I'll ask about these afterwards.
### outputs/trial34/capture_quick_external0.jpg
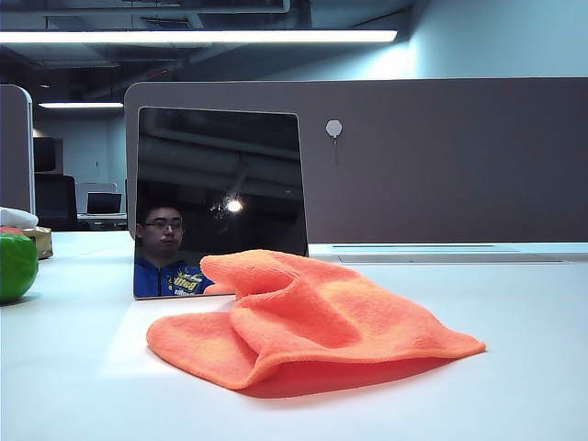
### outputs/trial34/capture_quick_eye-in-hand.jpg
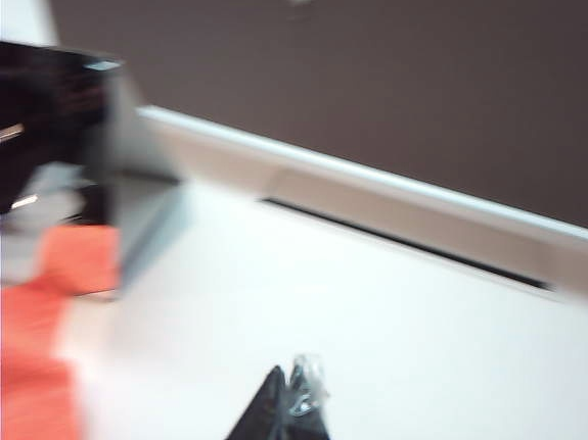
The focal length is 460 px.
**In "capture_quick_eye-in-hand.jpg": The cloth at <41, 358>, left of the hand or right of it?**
Left, I think.

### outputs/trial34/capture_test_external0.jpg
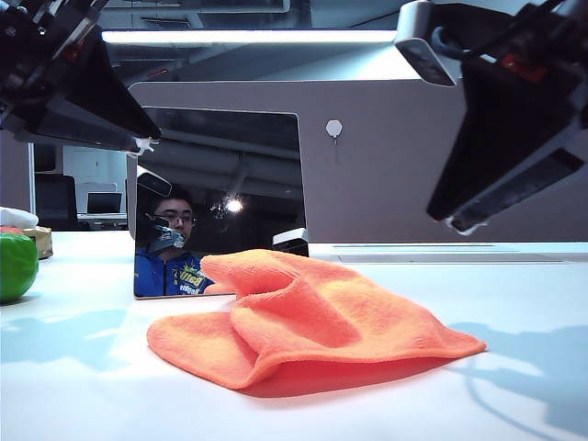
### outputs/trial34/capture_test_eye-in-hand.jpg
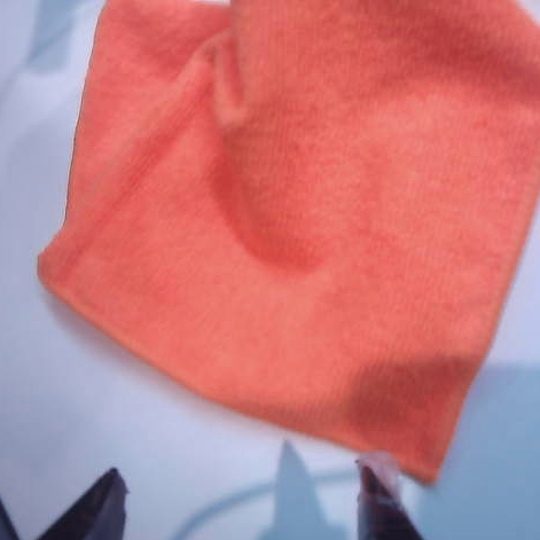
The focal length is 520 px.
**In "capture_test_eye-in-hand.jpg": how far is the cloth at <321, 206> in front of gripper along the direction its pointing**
Approx. 3.9 inches.

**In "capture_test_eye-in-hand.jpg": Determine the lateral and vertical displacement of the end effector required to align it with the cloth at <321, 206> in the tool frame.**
Correction is 0.6 inches right and 0.4 inches up.

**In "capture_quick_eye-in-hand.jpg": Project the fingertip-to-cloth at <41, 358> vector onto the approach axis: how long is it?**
I'd say 6.6 inches.

